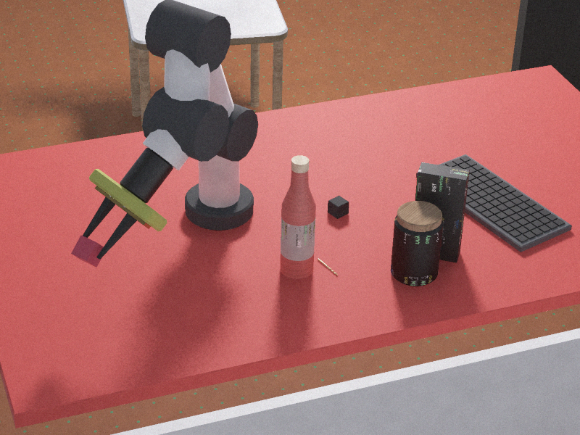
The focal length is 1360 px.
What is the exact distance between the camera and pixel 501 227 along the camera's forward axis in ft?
8.303

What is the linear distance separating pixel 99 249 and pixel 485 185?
80.9 centimetres

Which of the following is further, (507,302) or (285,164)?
(285,164)

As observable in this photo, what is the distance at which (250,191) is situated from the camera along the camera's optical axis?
8.446 ft

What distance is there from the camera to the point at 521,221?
254.4cm

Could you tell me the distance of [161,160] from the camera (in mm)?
2236

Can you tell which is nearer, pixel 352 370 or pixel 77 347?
pixel 77 347

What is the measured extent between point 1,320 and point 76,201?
371 mm

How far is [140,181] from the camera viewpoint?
223.2 cm

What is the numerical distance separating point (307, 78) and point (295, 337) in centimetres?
234.5

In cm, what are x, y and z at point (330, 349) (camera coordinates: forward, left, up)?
(226.4, -6.7, -22.0)

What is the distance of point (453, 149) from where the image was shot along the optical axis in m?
2.781

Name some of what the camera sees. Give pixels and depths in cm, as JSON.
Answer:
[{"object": "cube", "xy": [87, 251], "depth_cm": 223.1}]

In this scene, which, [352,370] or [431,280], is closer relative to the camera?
[431,280]

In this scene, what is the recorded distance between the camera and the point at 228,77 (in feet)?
14.829

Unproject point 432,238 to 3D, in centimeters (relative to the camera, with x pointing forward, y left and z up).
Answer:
(234.1, -24.6, -3.7)

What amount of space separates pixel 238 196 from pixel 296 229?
22.9 cm

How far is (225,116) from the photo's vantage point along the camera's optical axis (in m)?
2.263
